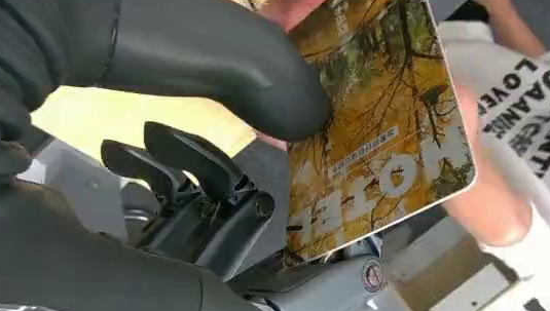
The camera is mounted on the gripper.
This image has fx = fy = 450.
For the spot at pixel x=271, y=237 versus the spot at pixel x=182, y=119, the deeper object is the spot at pixel x=271, y=237.
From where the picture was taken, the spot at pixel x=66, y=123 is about 0.49 m away.
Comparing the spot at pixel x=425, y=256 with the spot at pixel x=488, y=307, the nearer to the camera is the spot at pixel x=488, y=307.
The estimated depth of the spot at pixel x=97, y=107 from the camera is 0.49 m.
